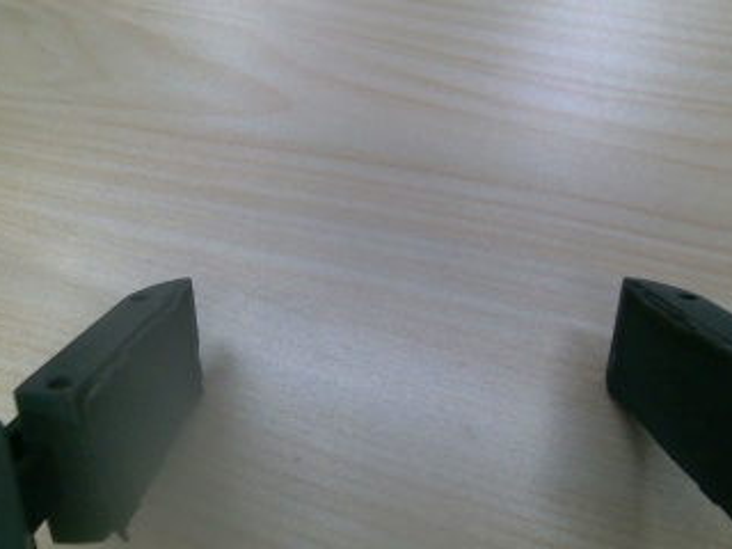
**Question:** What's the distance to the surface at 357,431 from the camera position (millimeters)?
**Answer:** ~103 mm

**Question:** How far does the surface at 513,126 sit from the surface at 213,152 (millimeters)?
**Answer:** ~85 mm

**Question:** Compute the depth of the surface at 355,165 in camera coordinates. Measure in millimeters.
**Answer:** ~136 mm

